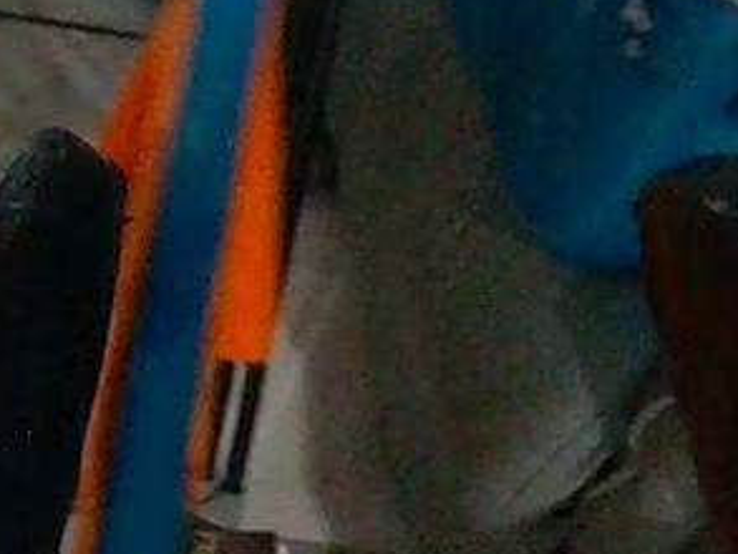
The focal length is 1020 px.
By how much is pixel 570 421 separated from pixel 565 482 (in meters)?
0.036

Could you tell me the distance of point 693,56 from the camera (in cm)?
46.5

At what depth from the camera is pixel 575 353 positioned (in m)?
0.568

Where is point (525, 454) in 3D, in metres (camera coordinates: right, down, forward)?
(0.085, 0.097, 0.587)

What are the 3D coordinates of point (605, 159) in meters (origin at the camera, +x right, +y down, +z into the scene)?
(0.121, -0.061, 0.526)

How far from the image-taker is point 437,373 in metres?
0.694

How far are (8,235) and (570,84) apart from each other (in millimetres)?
506

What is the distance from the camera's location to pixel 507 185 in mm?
620

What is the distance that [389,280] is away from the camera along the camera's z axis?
778 millimetres

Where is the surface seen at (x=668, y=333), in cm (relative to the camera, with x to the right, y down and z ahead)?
(2.8, 0.5, 10.0)

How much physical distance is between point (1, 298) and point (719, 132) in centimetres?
45.8

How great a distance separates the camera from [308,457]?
916 millimetres

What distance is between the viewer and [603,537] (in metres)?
0.582

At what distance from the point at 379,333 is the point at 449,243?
0.133 m

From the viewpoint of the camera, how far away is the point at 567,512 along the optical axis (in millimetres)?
599

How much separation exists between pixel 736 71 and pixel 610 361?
169 millimetres

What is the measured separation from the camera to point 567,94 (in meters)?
0.555
